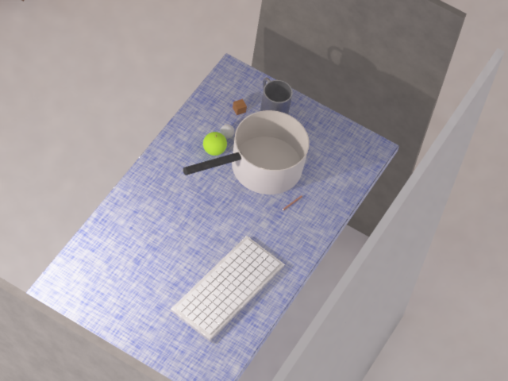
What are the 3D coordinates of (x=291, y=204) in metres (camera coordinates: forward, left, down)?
(3.875, -0.101, 0.037)

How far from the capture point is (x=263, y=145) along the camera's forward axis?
156.49 inches

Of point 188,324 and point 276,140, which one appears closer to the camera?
point 188,324

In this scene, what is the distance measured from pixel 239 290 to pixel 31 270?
1136 millimetres

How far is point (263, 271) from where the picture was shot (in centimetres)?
373.6

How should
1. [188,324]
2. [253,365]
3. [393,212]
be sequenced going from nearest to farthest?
[393,212] → [188,324] → [253,365]

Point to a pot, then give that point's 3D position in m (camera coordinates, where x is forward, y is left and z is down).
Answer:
[265, 152], at (3.962, -0.032, -0.103)

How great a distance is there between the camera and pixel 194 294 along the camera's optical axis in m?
3.672

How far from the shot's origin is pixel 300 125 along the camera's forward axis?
12.769ft

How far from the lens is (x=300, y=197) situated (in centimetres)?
388.9

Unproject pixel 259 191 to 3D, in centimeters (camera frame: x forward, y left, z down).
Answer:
(388.3, -1.4, 0.3)

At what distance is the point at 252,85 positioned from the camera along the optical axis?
4.096 metres

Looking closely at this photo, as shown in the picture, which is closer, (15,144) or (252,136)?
(252,136)

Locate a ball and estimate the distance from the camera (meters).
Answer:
[227,131], 3.950 meters

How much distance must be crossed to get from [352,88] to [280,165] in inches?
19.34

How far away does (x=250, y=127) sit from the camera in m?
3.935

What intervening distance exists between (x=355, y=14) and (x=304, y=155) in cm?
45.8

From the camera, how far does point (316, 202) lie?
389.1 centimetres

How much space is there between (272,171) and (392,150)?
40.8 cm
